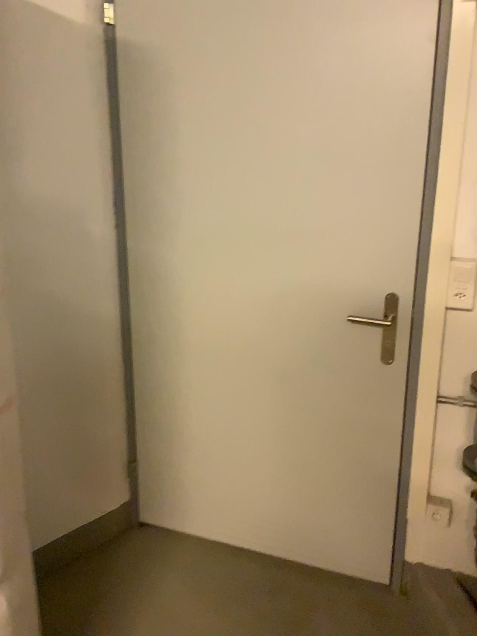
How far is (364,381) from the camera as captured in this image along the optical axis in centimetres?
194

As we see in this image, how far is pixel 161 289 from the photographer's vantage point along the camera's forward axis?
2112 millimetres

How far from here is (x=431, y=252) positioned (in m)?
1.72

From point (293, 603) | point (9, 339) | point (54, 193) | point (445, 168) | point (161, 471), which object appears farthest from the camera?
point (161, 471)

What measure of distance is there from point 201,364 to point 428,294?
2.70ft

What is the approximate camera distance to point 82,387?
2.14m

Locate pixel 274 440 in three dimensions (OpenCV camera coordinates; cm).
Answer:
(12, 43, 212)

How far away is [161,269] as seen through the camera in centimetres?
209

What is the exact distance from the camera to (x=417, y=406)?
1.88 meters

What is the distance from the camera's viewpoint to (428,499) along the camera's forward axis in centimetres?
199

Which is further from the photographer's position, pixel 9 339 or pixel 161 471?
pixel 161 471

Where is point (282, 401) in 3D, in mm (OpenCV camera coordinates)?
(150, 285, 2065)

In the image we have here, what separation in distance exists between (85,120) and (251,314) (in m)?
0.84

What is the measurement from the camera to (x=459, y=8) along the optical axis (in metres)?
1.53

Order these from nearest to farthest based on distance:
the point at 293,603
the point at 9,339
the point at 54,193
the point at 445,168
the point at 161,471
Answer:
the point at 445,168, the point at 9,339, the point at 54,193, the point at 293,603, the point at 161,471

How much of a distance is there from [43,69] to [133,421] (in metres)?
1.28

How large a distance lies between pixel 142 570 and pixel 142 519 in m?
0.25

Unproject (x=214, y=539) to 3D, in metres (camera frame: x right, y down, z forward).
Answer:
(-0.09, 0.85, 2.34)

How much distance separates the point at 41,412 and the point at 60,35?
3.97ft

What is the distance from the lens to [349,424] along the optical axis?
200cm

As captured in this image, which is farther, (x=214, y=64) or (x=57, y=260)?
(x=57, y=260)

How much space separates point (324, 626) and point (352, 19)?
185cm

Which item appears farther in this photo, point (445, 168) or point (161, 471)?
point (161, 471)
